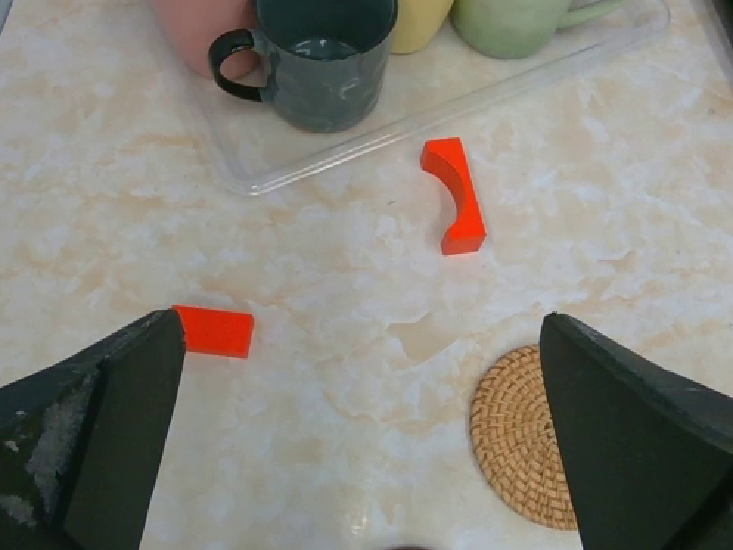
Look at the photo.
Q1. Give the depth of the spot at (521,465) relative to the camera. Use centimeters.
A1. 37.3

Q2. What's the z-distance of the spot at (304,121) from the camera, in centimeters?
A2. 43.9

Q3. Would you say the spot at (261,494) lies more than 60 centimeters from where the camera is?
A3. No.

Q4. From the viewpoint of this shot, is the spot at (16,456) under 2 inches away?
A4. No.

